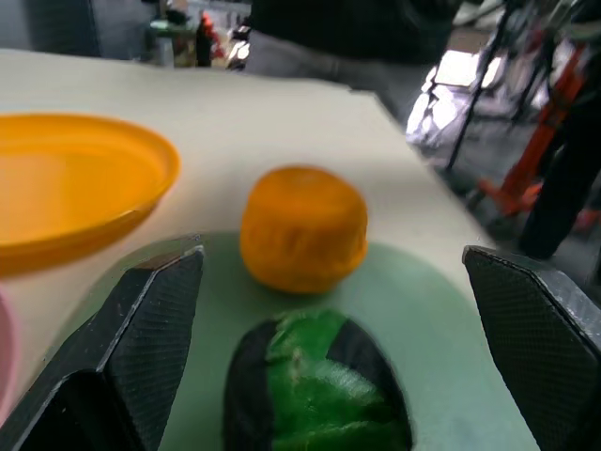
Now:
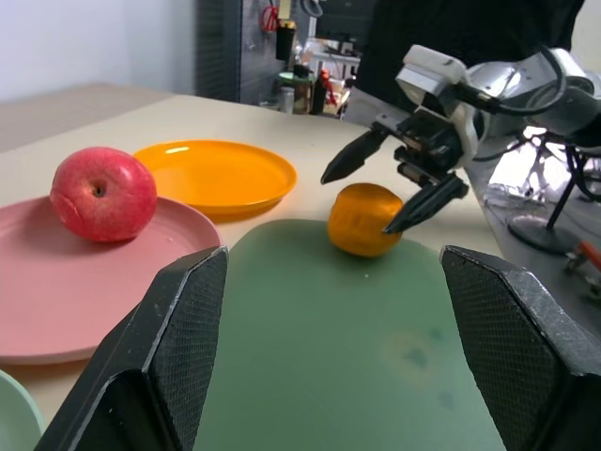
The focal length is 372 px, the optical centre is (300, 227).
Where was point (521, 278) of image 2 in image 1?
on the gripper
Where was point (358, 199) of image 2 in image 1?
[288, 201]
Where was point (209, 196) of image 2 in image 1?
[31, 217]
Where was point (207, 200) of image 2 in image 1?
[24, 226]
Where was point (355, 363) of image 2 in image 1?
out of view
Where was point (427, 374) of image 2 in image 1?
out of view
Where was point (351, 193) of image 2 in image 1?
[274, 188]
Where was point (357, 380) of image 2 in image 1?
out of view
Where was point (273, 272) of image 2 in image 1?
hidden
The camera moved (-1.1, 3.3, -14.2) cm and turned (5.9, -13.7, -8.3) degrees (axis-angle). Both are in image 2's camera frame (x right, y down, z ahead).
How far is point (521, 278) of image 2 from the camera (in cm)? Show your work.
In image 1: it moves with the camera, so can't triangulate
Depth by eye ~ 7.3 cm
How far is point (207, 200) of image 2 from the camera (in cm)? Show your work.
In image 1: (24, 226)
Lens distortion: small
Corrected for the turn = (24, 226) rotated by (-5.9, 13.7, 8.3) degrees = (143, 233)
Shift in x = 143 - 207 = -64 px
Pixels from centre = 143 - 300 = -157 px
Depth = (focal length * move right - pixels from centre * move ahead) / shift = (372 * (-1.1) - (-157) * (-14.2)) / (-64) = (-409.2 - 2229.4) / (-64) = -2638.6 / (-64) = 41.2 cm
